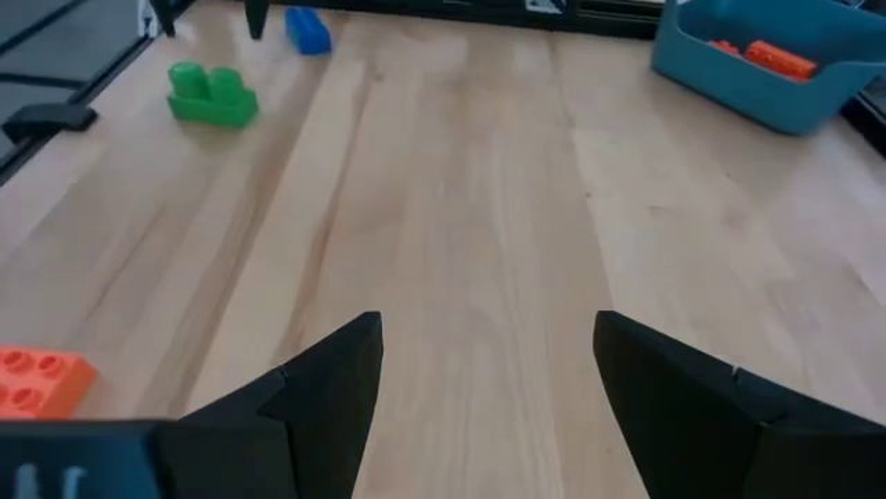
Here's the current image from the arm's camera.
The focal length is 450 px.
If the orange block located at <47, 379> and the blue block located at <306, 29> were packed into a tray keeping their left-to-right order from the photo, which end would the blue block located at <306, 29> go in, right or left?

right

If you set aside whichever of the green block located at <211, 99> and the orange block located at <47, 379> is farther from the camera, is the orange block located at <47, 379> what remains?

yes

Dragging both straight at the camera, does the orange block located at <47, 379> reach it after the green block located at <211, 99>?

no

If you crop this photo a little at a time from the bottom edge, which of the green block located at <211, 99> or the orange block located at <47, 379> gets cut off first?

the orange block

If I put my fingers on the left side of the blue block located at <306, 29>, from the camera's view, are they between the blue block located at <306, 29> and the orange block located at <47, 379>?

yes

Would shoving the green block located at <211, 99> rightward bring it closer to the middle of the picture?

yes

